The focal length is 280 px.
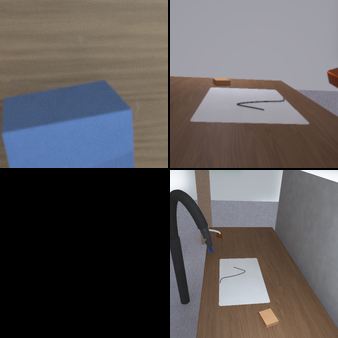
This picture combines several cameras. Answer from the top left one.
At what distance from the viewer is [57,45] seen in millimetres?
115

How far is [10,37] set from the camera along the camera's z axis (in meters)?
0.11

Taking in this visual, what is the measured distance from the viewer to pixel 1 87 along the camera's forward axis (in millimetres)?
116

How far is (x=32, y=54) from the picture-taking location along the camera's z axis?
11.4 cm

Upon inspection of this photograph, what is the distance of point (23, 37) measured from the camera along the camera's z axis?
0.11m

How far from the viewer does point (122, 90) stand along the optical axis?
5.12 inches

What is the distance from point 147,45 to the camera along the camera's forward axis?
125 millimetres

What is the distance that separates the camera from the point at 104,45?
120 mm

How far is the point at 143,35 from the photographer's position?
123mm
